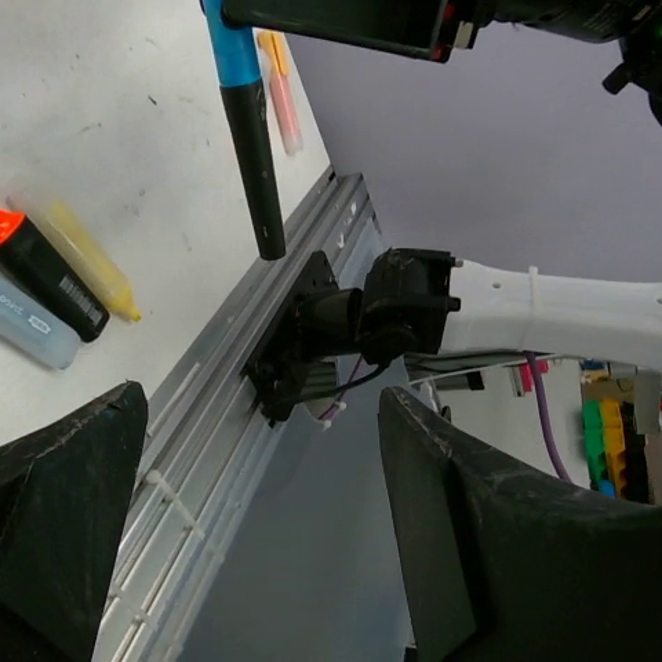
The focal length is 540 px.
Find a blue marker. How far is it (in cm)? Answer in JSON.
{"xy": [239, 72], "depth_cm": 19.9}
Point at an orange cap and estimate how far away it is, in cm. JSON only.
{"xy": [0, 221], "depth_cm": 25.8}
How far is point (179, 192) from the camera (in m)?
0.400
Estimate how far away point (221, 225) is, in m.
0.440
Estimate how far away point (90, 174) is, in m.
0.326
